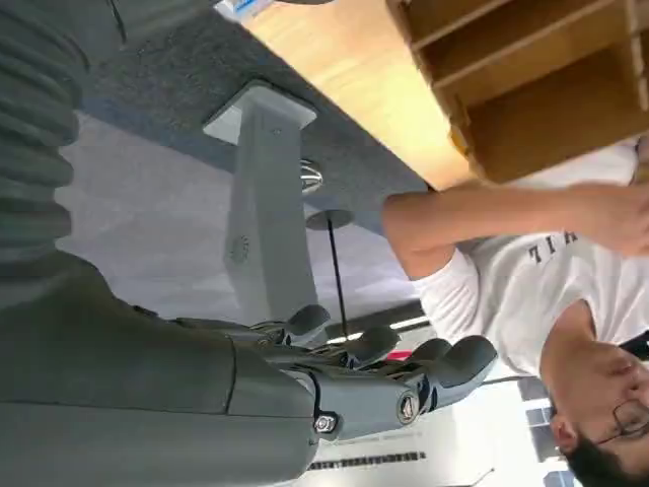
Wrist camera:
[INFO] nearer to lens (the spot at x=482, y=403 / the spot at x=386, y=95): The spot at x=386, y=95.
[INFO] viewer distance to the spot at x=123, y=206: 6.9 ft.
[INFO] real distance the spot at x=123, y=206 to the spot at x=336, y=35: 6.6 ft.
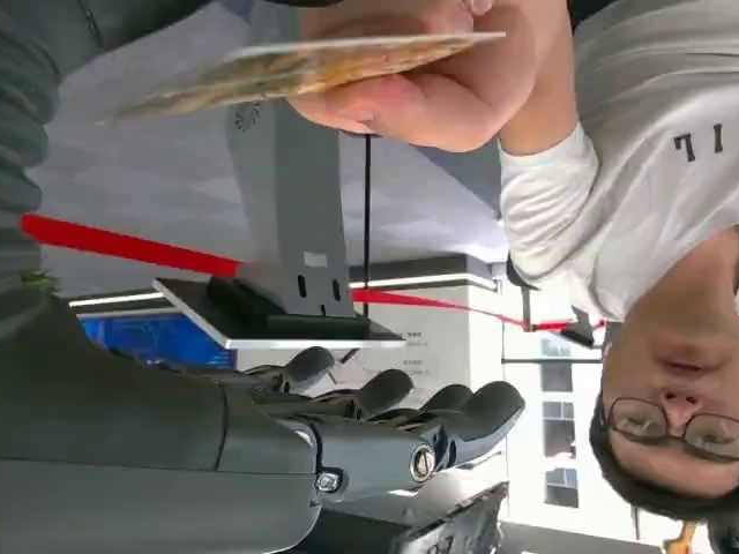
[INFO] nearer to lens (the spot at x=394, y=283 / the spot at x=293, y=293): The spot at x=293, y=293.
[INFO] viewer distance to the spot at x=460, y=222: 13.2 ft.
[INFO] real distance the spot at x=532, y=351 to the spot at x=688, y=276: 16.2 ft.
